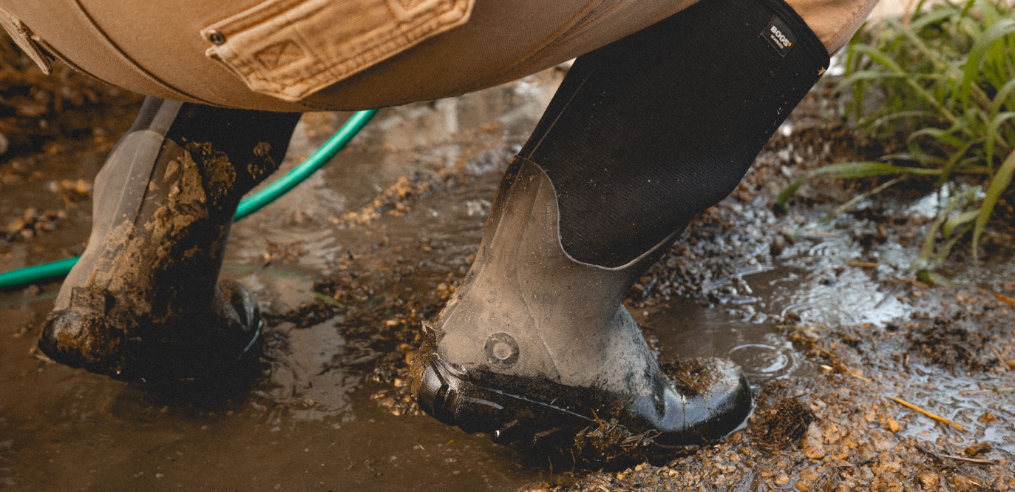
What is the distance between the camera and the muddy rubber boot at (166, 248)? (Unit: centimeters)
61.1
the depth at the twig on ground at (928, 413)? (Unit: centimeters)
66.2
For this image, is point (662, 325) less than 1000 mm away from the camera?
Yes
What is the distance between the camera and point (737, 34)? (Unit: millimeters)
479
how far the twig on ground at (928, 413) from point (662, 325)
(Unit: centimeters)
26.0
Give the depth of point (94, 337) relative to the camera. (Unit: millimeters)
591
